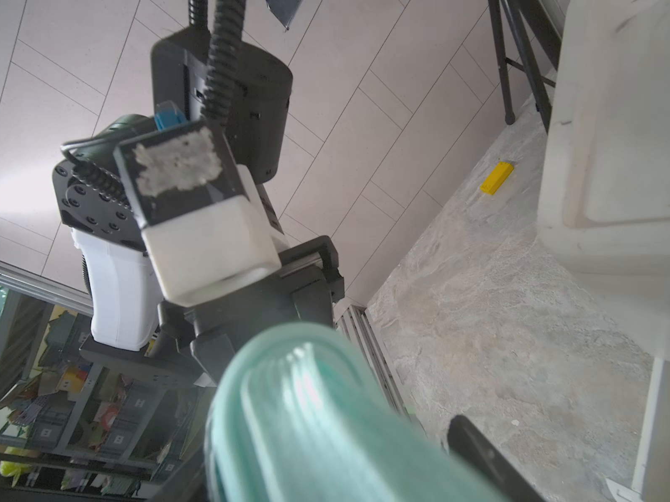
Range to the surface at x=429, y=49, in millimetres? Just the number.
579

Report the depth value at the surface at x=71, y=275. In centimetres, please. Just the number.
66

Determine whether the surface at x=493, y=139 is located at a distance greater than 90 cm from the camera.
No.

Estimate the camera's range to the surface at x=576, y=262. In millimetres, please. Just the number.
165

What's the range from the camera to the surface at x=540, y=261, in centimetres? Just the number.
43

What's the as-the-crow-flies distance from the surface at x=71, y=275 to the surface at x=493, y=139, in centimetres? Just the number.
102

